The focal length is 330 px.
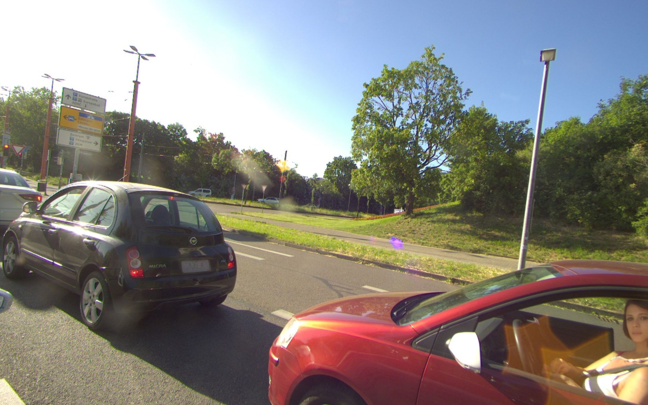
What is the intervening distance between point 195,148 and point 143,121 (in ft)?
37.4

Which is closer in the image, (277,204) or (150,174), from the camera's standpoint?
(277,204)

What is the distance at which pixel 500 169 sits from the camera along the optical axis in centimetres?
2051

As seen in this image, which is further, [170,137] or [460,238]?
[170,137]

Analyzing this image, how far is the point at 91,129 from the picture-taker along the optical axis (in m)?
20.5

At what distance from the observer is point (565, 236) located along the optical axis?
16.5 meters

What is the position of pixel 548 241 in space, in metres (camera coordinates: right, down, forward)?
(10.86, 1.41, 16.19)

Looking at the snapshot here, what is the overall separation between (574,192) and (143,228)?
20.8 metres

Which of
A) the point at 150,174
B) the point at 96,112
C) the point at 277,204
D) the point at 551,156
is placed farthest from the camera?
the point at 150,174

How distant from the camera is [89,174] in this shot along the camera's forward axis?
62.9m

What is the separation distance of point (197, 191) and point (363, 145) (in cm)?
4861

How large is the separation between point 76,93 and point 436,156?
78.7 feet

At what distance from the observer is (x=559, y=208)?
704 inches

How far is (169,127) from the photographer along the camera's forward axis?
73.9 m

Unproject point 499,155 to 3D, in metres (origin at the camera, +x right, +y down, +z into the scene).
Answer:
(10.40, -3.24, 19.94)

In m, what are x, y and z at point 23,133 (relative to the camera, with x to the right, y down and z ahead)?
(-59.17, -14.78, 65.20)

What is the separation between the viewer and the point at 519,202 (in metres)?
19.0

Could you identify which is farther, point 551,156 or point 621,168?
point 551,156

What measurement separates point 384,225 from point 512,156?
29.8 ft

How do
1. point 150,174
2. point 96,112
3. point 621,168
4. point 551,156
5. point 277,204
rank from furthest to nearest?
point 150,174, point 277,204, point 96,112, point 551,156, point 621,168

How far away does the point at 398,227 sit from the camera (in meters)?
22.3

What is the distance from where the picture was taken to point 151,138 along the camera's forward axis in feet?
208

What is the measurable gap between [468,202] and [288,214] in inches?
892
